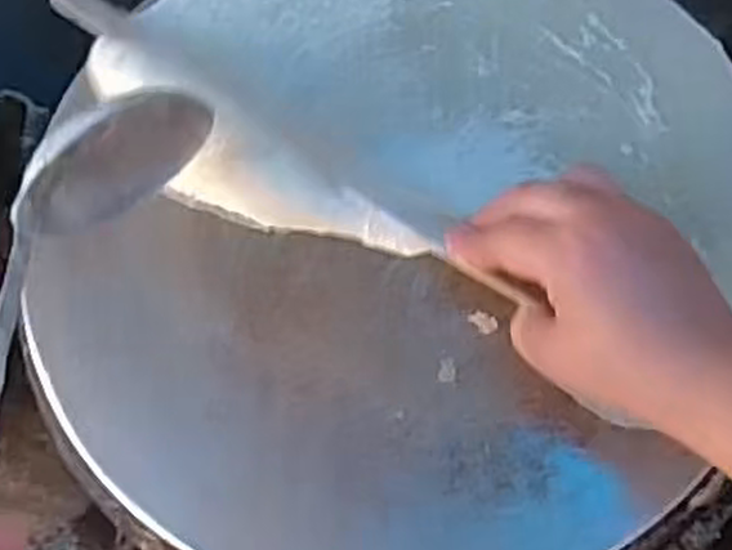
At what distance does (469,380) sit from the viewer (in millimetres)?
452

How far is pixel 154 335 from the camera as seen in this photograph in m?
0.47

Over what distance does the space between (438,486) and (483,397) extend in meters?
0.04

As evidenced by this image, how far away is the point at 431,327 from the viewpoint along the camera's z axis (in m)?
0.46

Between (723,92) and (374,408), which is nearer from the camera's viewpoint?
(374,408)

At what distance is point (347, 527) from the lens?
44.6cm

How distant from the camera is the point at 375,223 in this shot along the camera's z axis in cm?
46.8

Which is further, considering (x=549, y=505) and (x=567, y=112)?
(x=567, y=112)

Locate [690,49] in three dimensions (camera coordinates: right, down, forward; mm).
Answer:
(174, -121, 513)

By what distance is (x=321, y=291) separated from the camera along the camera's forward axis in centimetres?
47.2

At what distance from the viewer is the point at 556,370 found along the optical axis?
407 mm

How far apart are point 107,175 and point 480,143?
18.3cm

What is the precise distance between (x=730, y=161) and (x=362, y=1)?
8.42 inches

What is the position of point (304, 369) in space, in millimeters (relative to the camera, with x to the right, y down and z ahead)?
(-28, 43, 462)

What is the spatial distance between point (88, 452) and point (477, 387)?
179 mm

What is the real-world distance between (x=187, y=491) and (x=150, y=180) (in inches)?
5.62

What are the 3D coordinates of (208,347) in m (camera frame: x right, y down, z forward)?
(-0.074, 0.033, 0.470)

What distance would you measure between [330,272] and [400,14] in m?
0.16

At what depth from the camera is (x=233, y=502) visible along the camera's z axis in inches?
17.76

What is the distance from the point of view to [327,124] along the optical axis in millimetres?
494

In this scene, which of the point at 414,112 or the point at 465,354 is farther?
the point at 414,112
